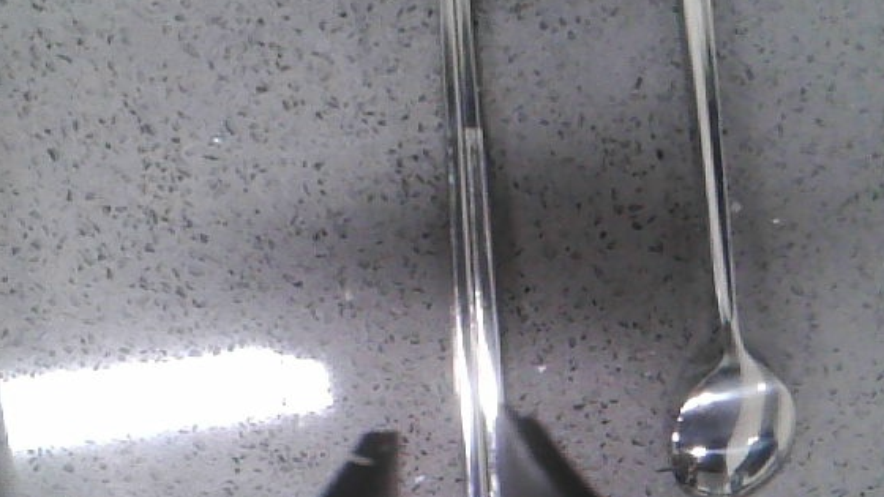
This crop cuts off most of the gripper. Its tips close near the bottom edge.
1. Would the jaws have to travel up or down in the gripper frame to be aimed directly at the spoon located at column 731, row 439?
Shift down.
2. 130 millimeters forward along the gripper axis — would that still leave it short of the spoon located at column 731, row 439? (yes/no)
No.
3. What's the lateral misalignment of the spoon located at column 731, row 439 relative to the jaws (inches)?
About 3 inches to the right, I think.
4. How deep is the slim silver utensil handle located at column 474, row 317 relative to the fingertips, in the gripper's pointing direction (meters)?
Something like 0.10 meters.
